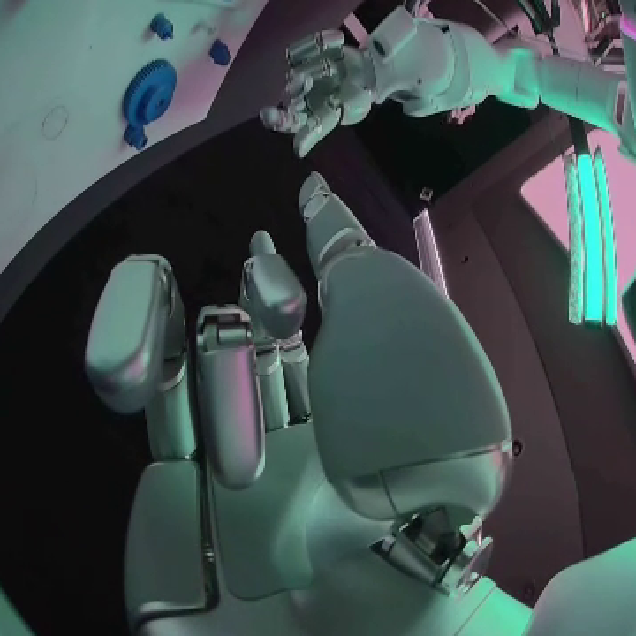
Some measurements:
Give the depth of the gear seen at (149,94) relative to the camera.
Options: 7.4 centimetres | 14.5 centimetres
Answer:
14.5 centimetres
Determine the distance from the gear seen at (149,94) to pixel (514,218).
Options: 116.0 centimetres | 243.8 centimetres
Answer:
243.8 centimetres
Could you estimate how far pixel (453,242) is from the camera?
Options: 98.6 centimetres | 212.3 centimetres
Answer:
212.3 centimetres
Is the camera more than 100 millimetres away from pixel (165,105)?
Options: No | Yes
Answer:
Yes
